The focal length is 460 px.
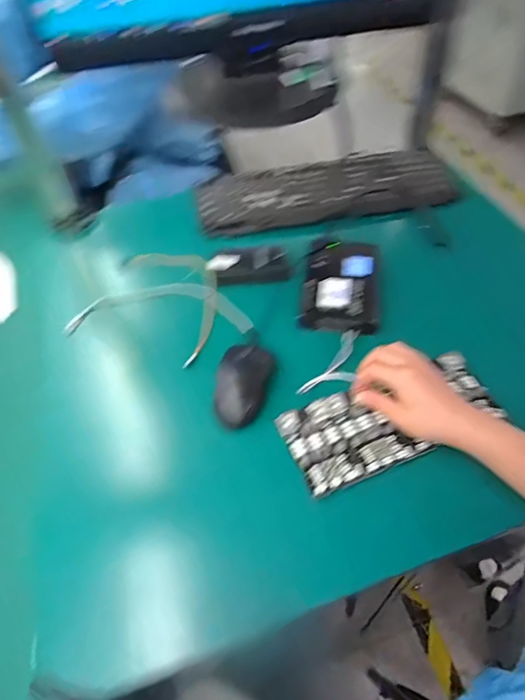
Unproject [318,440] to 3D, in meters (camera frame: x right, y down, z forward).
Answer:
(0.059, 0.093, 0.476)

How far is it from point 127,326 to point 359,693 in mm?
895

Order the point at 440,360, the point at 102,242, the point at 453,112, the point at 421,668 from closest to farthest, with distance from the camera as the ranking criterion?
the point at 440,360
the point at 102,242
the point at 421,668
the point at 453,112

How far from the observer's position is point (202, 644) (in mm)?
586

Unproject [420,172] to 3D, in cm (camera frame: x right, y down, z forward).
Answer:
(27.0, -30.3, 75.0)

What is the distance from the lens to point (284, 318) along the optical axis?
0.59 meters

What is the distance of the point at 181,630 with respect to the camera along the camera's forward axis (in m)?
0.59

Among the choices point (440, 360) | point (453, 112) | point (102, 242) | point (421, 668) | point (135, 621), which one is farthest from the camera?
point (453, 112)

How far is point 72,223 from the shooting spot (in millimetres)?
728

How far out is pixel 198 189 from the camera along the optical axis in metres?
0.76

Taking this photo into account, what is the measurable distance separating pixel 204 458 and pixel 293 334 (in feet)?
0.71

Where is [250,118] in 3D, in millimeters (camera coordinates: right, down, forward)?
(-16, -334, 644)

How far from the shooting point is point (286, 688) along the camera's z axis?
3.188 ft

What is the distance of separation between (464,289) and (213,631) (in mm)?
660

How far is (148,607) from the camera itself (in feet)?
1.96

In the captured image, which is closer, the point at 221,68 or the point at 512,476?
the point at 512,476

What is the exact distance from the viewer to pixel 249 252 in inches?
25.24

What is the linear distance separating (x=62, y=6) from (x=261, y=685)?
118.2 centimetres

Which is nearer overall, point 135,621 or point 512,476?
point 512,476

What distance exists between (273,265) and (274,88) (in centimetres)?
24.4

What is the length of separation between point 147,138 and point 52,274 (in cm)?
52.9

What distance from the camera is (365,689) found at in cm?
96.2

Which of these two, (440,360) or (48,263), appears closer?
(440,360)
